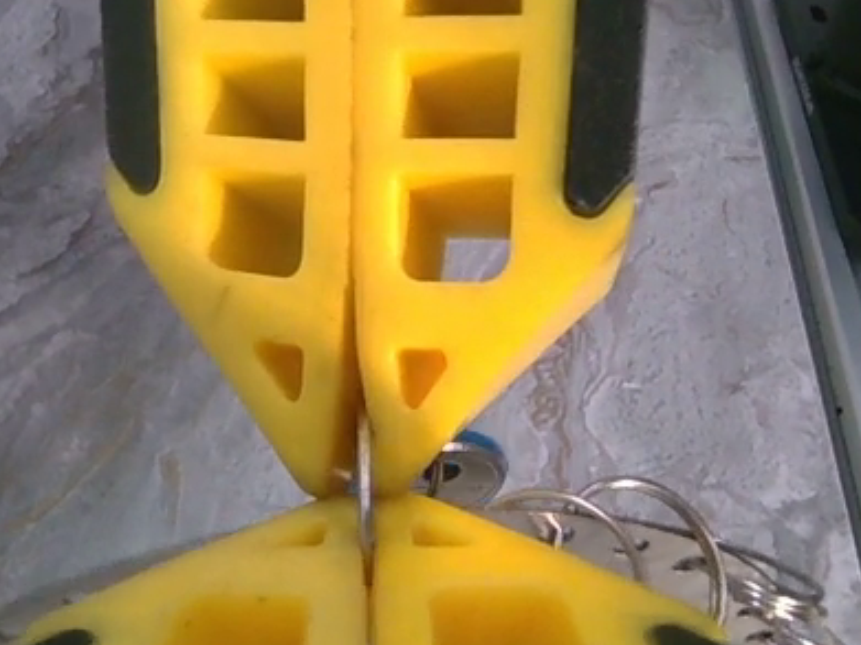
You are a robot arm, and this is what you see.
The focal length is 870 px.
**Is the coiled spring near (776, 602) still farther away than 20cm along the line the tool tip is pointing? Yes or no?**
No.

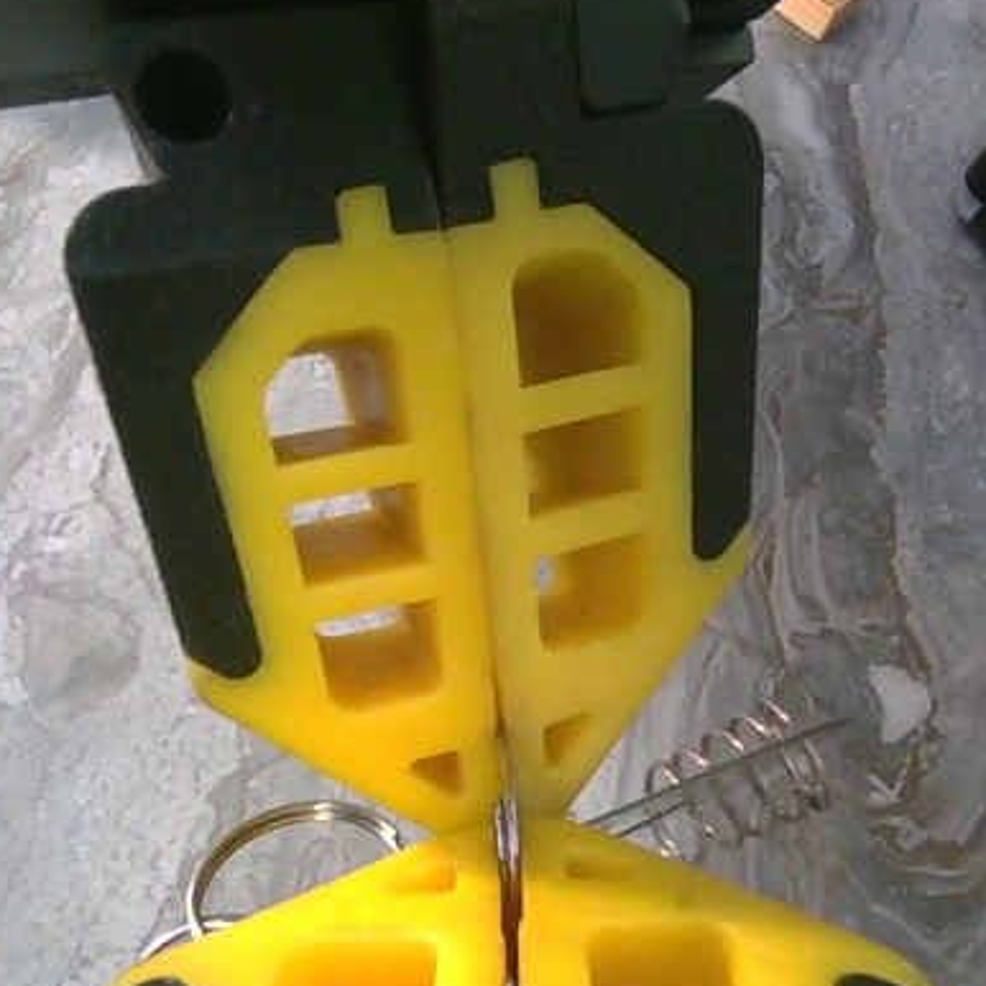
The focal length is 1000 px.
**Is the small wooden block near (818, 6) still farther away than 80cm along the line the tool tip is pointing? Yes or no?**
No.

